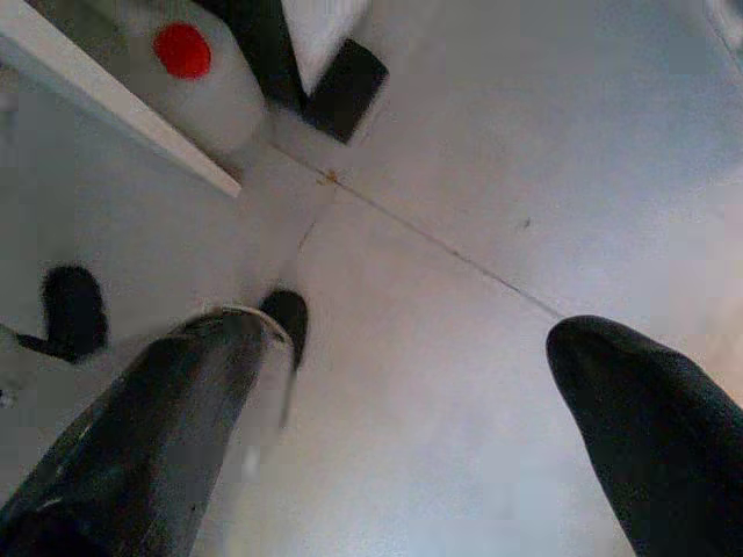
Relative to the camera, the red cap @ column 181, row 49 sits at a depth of 0.379 m.
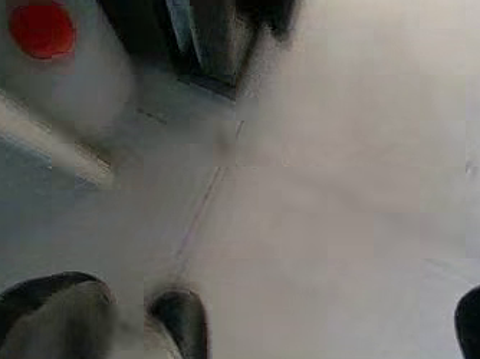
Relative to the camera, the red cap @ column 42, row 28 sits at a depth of 0.388 m.
